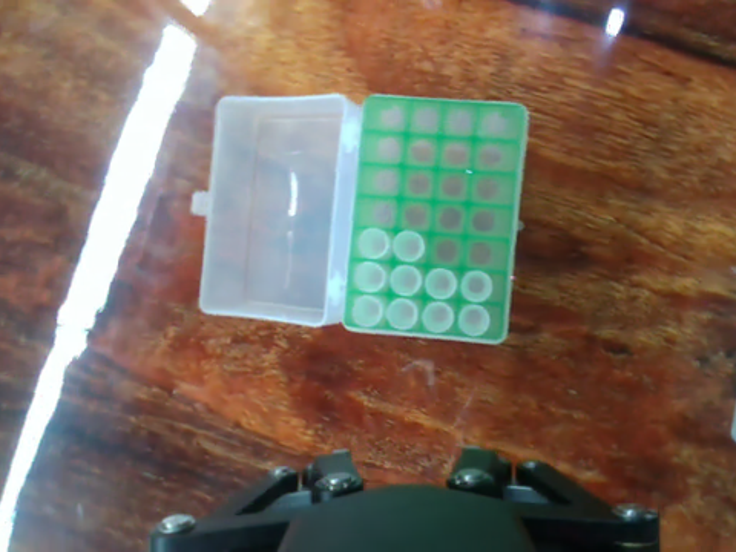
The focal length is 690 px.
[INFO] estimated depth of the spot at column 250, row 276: 45.0 centimeters
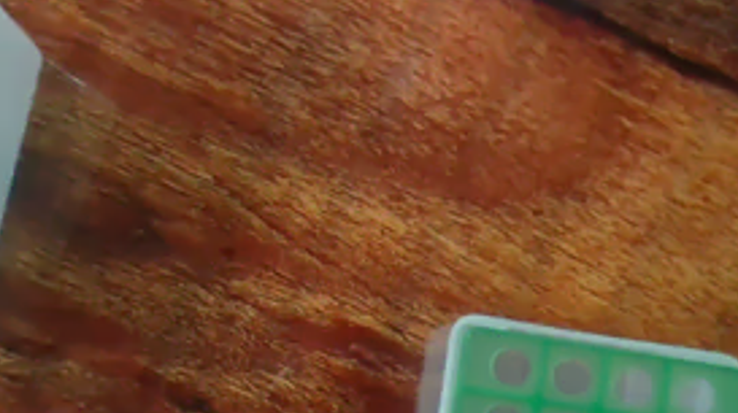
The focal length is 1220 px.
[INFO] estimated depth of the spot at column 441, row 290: 47.9 centimeters
